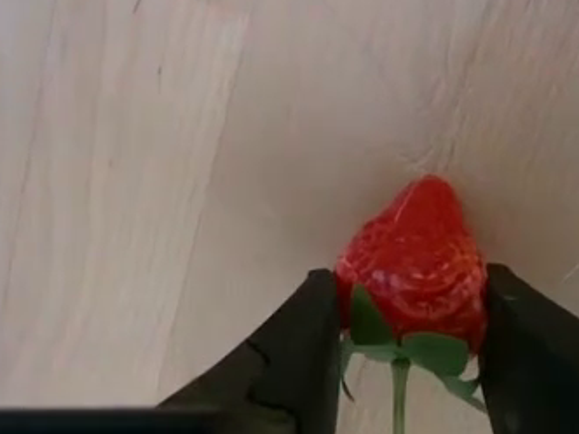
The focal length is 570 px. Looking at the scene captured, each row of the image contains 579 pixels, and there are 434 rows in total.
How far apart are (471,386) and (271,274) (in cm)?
4.9

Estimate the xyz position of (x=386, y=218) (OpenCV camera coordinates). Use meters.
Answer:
(0.018, 0.000, 0.101)

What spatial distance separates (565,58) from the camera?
95 mm

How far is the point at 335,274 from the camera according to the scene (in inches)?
3.94

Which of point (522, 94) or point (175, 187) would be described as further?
point (175, 187)

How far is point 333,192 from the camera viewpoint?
4.47 inches

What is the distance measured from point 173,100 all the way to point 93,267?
0.044 metres

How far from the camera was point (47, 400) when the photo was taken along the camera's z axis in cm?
14.7

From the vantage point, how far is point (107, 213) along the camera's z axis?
0.430ft

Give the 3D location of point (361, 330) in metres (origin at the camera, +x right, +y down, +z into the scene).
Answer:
(0.012, 0.019, 0.094)

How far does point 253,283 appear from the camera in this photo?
0.123m

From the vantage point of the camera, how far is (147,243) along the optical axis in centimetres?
12.9

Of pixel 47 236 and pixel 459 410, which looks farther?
pixel 47 236

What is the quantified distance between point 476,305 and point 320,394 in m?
0.030

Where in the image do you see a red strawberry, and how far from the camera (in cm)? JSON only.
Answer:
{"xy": [415, 267], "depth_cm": 9.2}

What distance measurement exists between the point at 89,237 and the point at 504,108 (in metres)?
0.095

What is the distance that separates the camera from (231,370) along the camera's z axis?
6.9 centimetres

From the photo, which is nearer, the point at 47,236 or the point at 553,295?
the point at 553,295
